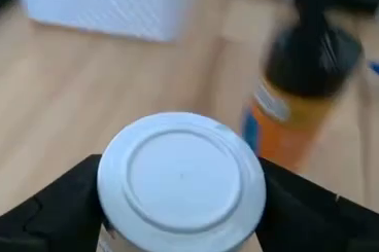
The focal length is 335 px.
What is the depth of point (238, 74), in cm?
31.8
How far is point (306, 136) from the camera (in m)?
0.191
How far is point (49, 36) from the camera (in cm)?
35.7
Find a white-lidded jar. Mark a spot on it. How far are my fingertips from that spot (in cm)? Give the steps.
Where the fingertips would meet: pixel (176, 173), depth: about 11.0 cm
White-lidded jar: pixel (181, 188), depth: about 8.6 cm
Ahead = object depth - fingertip depth = 8.6 - 11.0 = -2.4 cm
Right of the fingertips: about -0.1 cm
Down from the fingertips: about 0.0 cm
Total distance = sqrt(ahead^2 + right^2 + down^2) = sqrt((-2.4)^2 + (-0.1)^2 + 0.0^2) = 2.4 cm
